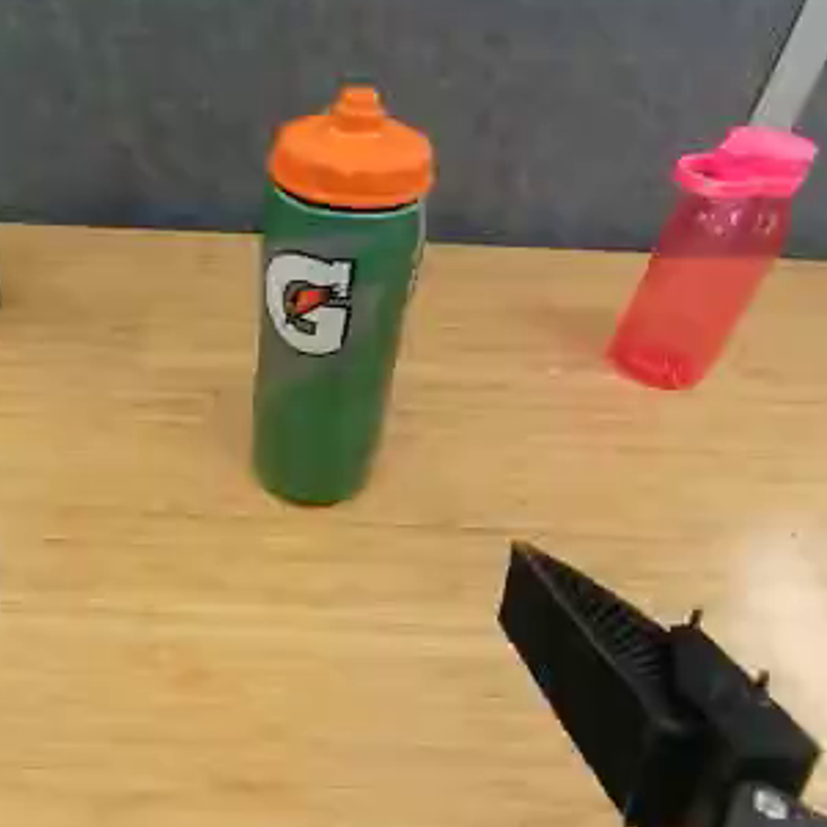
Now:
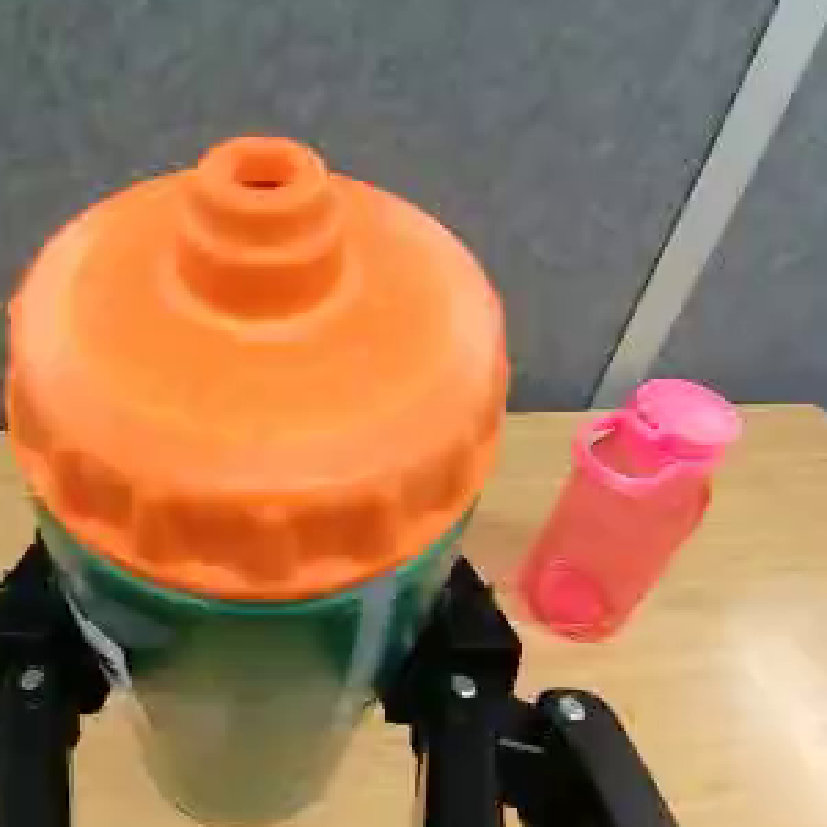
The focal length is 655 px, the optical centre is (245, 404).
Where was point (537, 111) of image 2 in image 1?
out of view
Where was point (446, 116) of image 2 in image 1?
out of view
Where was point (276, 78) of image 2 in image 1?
out of view
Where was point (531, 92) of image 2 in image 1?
out of view
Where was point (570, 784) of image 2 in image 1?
on the gripper
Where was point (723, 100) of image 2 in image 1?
out of view
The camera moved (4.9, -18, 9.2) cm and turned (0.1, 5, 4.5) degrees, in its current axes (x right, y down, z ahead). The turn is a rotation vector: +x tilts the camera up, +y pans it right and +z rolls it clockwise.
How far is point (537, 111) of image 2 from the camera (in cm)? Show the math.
Match in image 1: out of view, so can't triangulate
Estimated depth ≈ 42.9 cm
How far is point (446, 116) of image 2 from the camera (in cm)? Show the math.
Match in image 1: out of view, so can't triangulate
Estimated depth ≈ 42.6 cm
